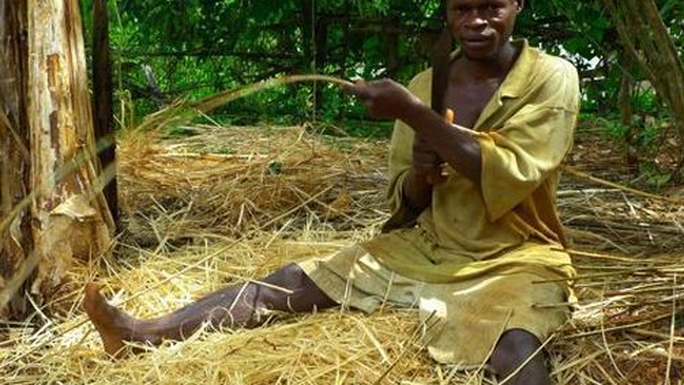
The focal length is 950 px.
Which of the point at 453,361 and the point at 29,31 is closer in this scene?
the point at 453,361

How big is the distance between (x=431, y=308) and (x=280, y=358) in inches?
16.6

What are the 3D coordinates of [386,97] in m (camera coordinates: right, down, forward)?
(0.11, -0.23, 2.30)

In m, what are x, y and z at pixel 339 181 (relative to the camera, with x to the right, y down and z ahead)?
(-0.01, -0.05, 4.07)

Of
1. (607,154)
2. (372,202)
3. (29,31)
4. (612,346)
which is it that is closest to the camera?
(612,346)

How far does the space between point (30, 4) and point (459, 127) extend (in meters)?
1.39

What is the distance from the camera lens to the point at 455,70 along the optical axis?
8.95 feet

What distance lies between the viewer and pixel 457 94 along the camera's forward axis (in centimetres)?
270

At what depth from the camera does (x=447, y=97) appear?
8.88ft

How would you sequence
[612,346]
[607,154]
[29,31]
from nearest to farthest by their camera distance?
1. [612,346]
2. [29,31]
3. [607,154]

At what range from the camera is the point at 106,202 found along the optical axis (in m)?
3.21

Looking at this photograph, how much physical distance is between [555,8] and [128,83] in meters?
2.60

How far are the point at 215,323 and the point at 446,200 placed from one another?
2.46 feet

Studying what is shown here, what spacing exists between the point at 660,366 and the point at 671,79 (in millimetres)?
843

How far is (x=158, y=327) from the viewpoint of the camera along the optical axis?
2.69m

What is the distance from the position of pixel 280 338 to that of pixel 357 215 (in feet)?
3.82

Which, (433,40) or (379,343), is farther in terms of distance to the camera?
(433,40)

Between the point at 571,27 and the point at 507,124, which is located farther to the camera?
the point at 571,27

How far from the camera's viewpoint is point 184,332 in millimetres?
2706

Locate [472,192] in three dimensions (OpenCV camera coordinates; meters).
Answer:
(0.36, 0.00, 2.65)

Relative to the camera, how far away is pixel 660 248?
314cm

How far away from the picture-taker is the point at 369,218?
371cm

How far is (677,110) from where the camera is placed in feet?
8.97
